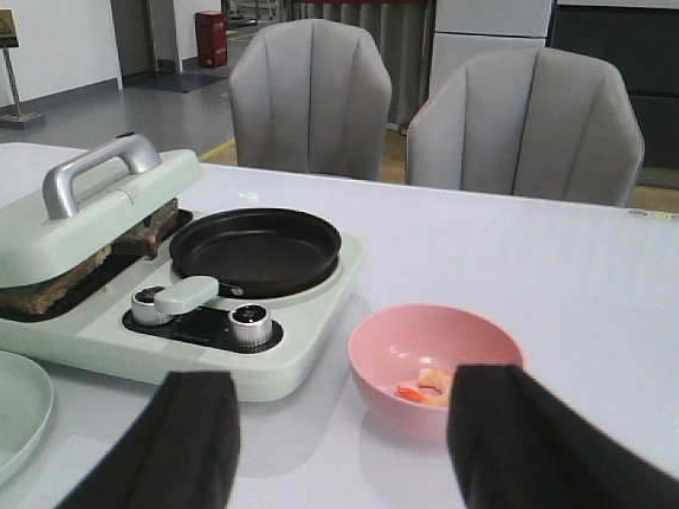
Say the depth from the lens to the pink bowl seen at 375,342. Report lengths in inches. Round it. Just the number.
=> 19
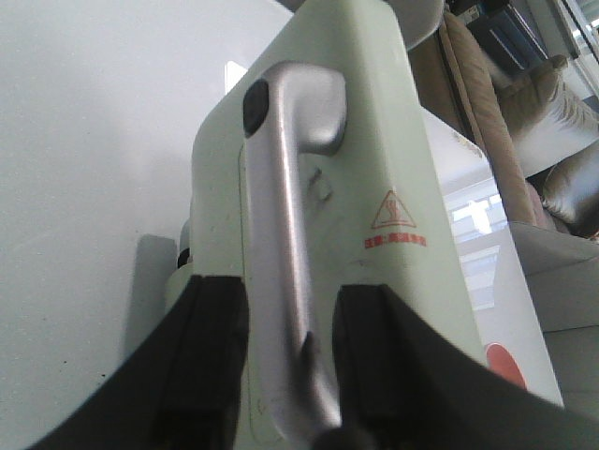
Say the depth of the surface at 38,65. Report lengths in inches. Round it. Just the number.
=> 14
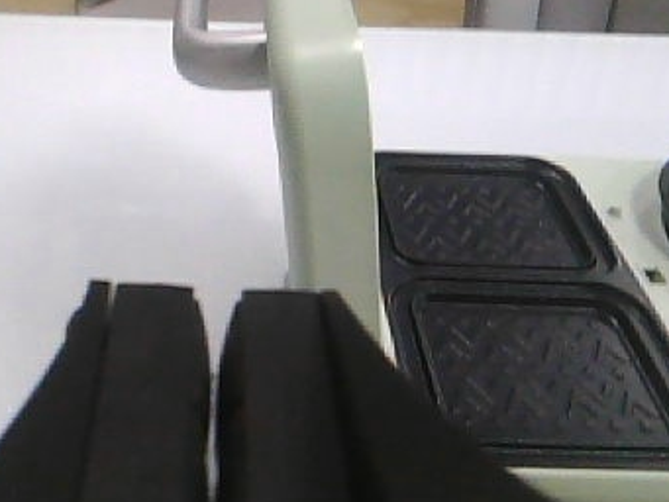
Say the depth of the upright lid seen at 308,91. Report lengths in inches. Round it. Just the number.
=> 12
